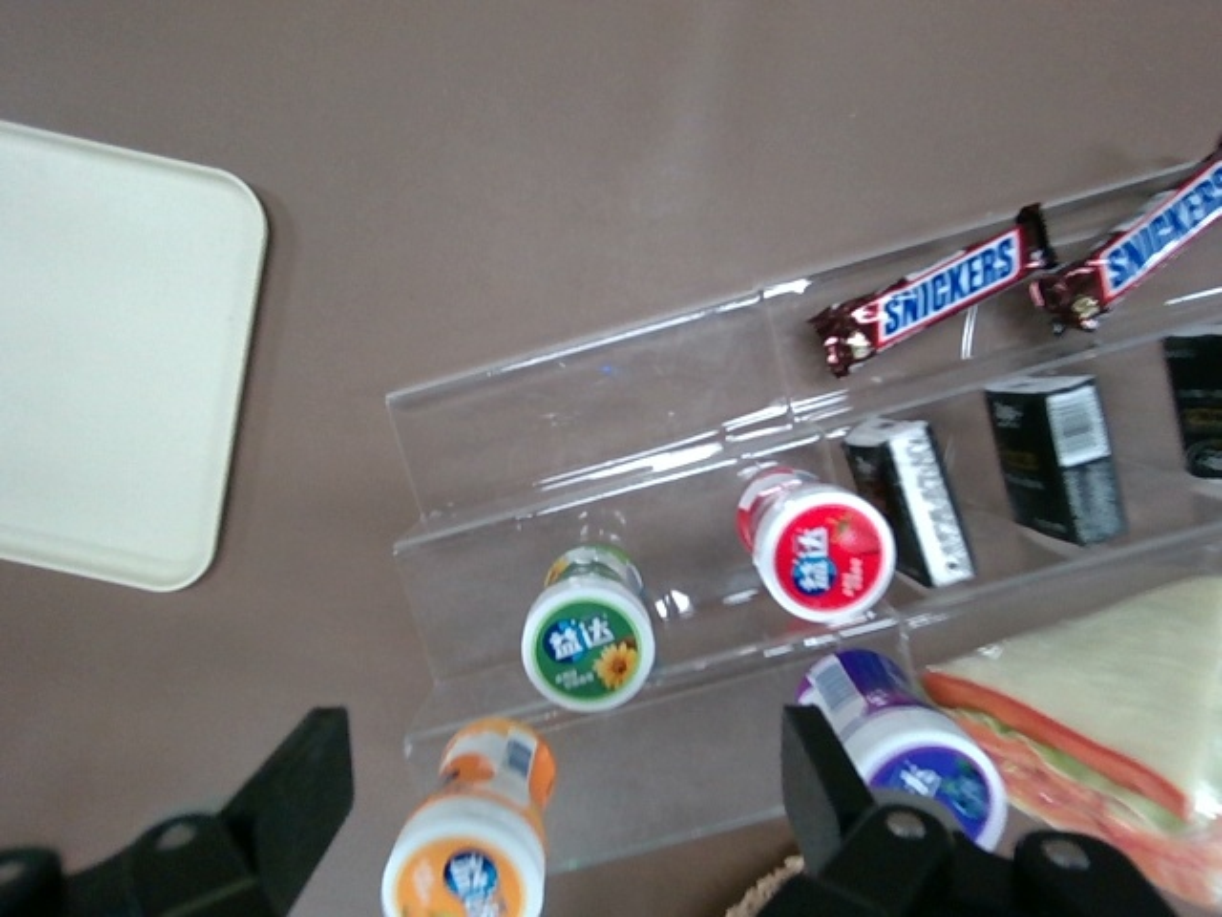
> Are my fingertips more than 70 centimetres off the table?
No.
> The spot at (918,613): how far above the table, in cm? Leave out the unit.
14
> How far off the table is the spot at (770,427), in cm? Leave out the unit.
0
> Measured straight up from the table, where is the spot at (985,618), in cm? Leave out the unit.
14
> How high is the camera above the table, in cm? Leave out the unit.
46
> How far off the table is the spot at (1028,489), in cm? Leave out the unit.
11
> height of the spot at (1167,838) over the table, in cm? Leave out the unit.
24
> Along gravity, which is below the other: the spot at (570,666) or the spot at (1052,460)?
spot at (1052,460)
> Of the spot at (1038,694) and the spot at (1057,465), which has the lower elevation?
spot at (1057,465)
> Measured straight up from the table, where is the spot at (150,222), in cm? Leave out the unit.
0
